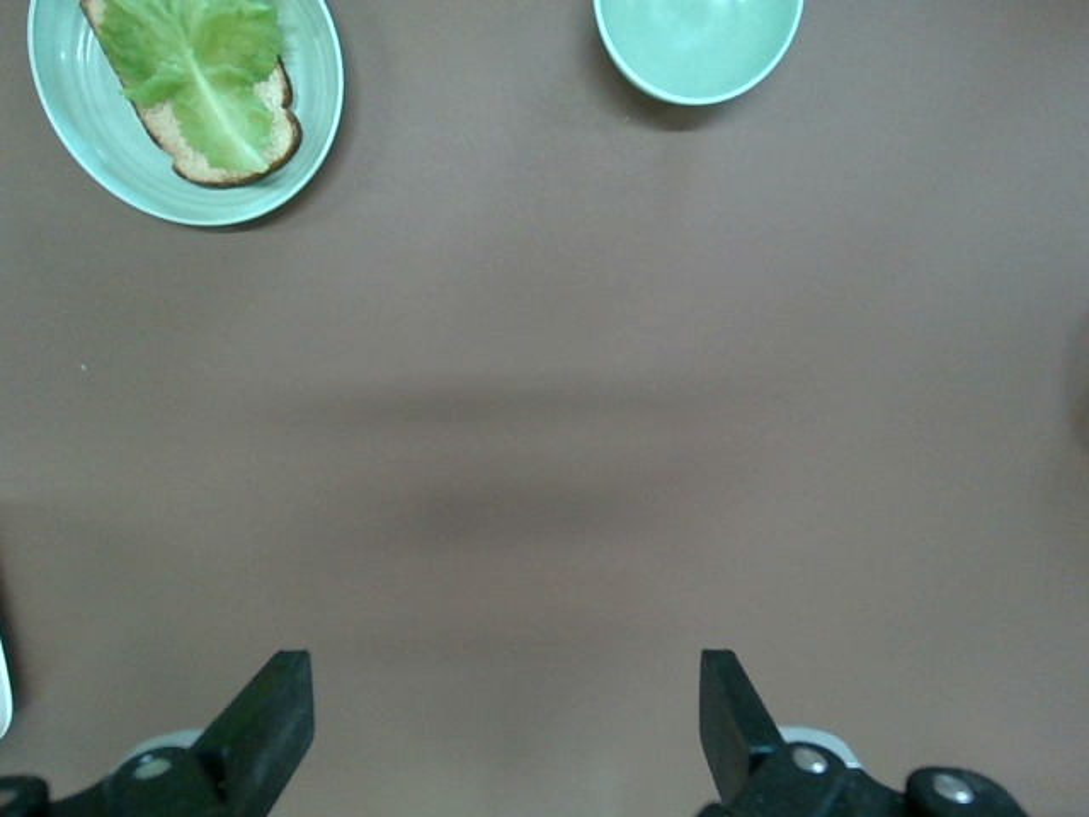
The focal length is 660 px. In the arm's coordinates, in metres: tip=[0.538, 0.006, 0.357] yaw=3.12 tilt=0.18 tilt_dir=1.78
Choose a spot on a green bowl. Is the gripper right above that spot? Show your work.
Green bowl: pixel (698, 41)
Spot straight below the gripper: (517, 376)
Gap right in the picture ~ 0.132 m
Gap up in the picture ~ 0.234 m
Picture right, in the arm's axes = (cos(yaw), sin(yaw)) = (cos(3.12), sin(3.12)) = (-1.000, 0.022)
Picture up, in the arm's axes = (-sin(yaw), cos(yaw)) = (-0.022, -1.000)
Move = gap right * picture right + gap up * picture up = 0.132 * (-1.000, 0.022) + 0.234 * (-0.022, -1.000) = (-0.137, -0.231) m
New position = tip + move = (0.538, 0.006) + (-0.137, -0.231) = (0.401, -0.225) m
Distance to move = sqrt((-0.137)**2 + (-0.231)**2) = 0.269 m
Lined up (within 0.02 m)? 0.269 >= 0.02, so no
